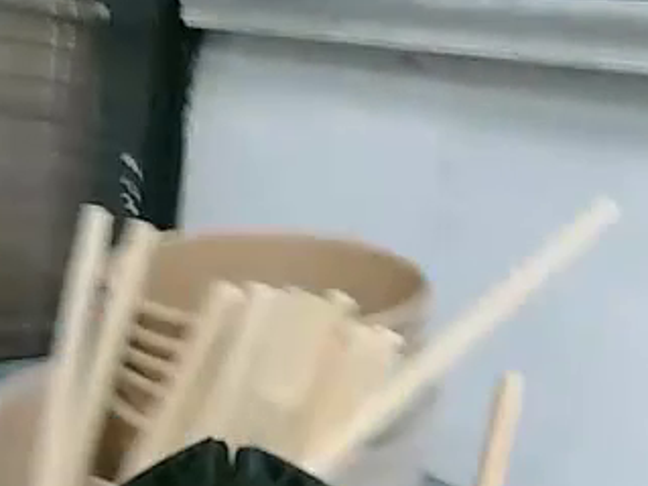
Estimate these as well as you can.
Q1. How far is the point at column 425, row 159 from me, looking through this camera?
A1. 533 millimetres.

Q2. Is the point at column 470, row 405 further back in the scene than the point at column 289, row 108?
A2. No.

Q3. Depth estimate for the point at column 222, row 15, please.
A3. 637 millimetres.

